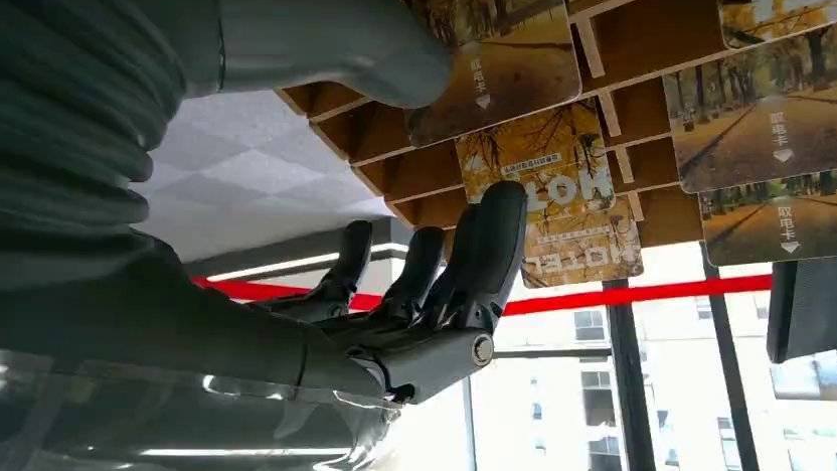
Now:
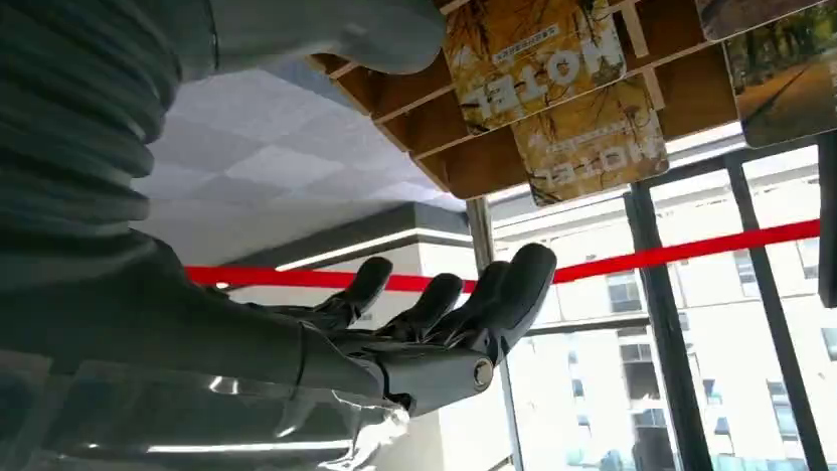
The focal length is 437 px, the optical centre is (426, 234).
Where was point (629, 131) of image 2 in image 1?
[612, 235]
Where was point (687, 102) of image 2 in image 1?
[663, 218]
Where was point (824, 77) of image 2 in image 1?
[774, 218]
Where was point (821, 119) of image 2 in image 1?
[769, 251]
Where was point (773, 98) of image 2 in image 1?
[733, 227]
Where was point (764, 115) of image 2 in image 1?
[724, 240]
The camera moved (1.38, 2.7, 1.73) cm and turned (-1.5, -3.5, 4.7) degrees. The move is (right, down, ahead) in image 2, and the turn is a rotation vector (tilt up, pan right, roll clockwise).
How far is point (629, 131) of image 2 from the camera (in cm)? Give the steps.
In image 1: (612, 235)
Lens distortion: small
Corrected for the turn = (612, 235) rotated by (1.5, 3.5, -4.7) degrees = (643, 207)
Shift in y = 207 - 131 = 76 px
Pixels from centre = 207 - 234 = -27 px
Depth = (focal length * move down - pixels from centre * move ahead) / shift = (437 * 2.7 - (-27) * 1.73) / 76 = (1179.9 - (-46.71)) / 76 = 1226.61 / 76 = 16.1 cm
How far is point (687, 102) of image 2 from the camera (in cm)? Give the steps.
In image 1: (663, 218)
Lens distortion: small
Corrected for the turn = (663, 218) rotated by (1.5, 3.5, -4.7) degrees = (697, 185)
Shift in y = 185 - 102 = 83 px
Pixels from centre = 185 - 234 = -49 px
Depth = (focal length * move down - pixels from centre * move ahead) / shift = (437 * 2.7 - (-49) * 1.73) / 83 = (1179.9 - (-84.77)) / 83 = 1264.67 / 83 = 15.2 cm
